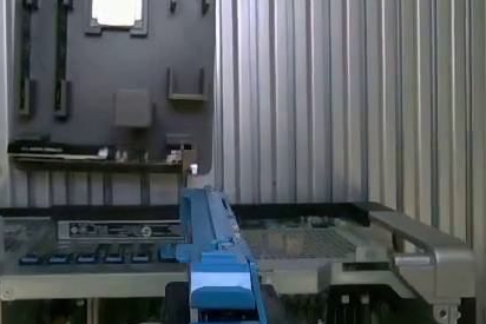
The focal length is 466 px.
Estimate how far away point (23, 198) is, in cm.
48.1
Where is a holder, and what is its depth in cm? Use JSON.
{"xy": [150, 54], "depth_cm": 47.9}
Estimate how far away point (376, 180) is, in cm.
50.2
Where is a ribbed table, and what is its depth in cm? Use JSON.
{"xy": [373, 65], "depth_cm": 50.0}
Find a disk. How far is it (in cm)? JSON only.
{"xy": [214, 267], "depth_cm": 12.6}
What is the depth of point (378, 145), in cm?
50.1
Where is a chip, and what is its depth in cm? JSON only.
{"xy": [116, 6], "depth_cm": 46.4}
